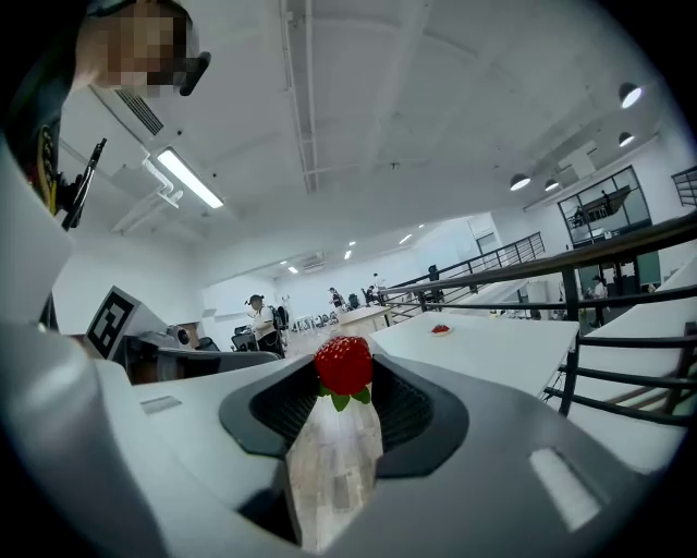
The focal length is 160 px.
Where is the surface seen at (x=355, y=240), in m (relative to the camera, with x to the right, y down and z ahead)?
(0.187, -0.758, 3.376)

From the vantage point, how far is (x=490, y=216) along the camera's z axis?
4275mm

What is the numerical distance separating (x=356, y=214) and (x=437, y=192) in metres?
2.251

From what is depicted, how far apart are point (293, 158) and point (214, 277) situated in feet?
9.281

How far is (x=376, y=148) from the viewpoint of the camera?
2603 mm

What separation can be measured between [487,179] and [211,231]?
25.526 ft

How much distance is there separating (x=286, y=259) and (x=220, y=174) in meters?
1.943

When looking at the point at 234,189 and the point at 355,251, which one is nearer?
the point at 234,189

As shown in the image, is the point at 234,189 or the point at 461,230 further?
the point at 461,230

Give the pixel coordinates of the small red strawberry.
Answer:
(343,365)

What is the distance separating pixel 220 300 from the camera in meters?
3.330

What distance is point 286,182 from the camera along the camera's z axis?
2.788 metres

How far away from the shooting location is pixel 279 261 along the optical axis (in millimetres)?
3146

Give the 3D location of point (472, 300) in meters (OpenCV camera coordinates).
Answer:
(3.077, 0.581, 3.438)

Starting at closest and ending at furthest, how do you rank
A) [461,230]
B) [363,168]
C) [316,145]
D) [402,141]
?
1. [316,145]
2. [402,141]
3. [363,168]
4. [461,230]

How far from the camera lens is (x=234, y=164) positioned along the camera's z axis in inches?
75.67

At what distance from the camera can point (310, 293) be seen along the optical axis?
5.657 meters

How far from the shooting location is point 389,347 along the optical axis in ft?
3.201
